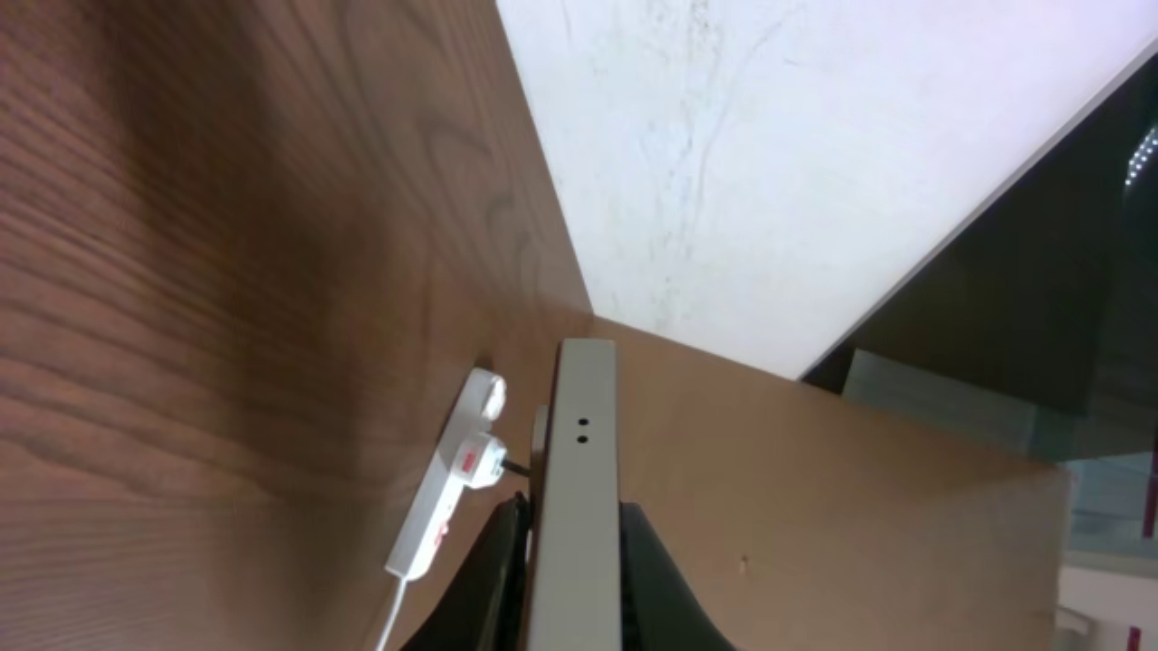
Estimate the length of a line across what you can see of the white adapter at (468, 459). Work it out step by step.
Physical size: about 20.7 cm
Endpoints: (418, 578), (503, 380)
Size in pixels = sqrt((503 - 418)^2 + (578 - 380)^2) = 215 px
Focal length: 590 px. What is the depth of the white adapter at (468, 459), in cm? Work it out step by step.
Depth = focal length * physical size / size in pixels = 590 * 20.7 / 215 = 56.8 cm
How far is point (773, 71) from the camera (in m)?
0.371
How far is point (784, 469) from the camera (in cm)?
92.0
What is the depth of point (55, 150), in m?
0.185
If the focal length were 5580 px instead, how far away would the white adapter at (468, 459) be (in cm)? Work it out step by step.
Depth = focal length * physical size / size in pixels = 5580 * 20.7 / 215 = 537.2 cm
